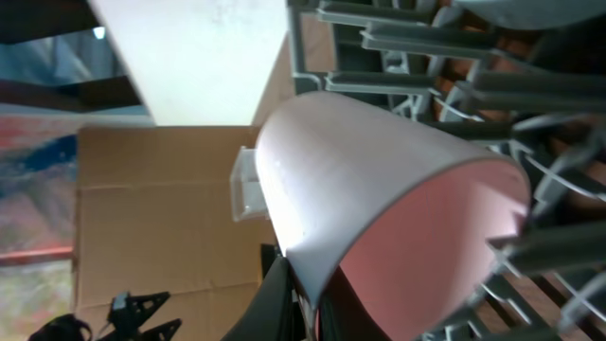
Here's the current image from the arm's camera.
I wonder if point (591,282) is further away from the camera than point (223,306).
no

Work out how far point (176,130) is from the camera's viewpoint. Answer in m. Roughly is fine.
~1.15 meters

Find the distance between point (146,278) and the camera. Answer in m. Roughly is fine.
~1.03 meters

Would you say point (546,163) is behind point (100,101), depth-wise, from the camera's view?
no

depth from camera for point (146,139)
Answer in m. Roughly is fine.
~1.11 meters

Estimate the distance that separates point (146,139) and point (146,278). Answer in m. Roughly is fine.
~0.48 meters

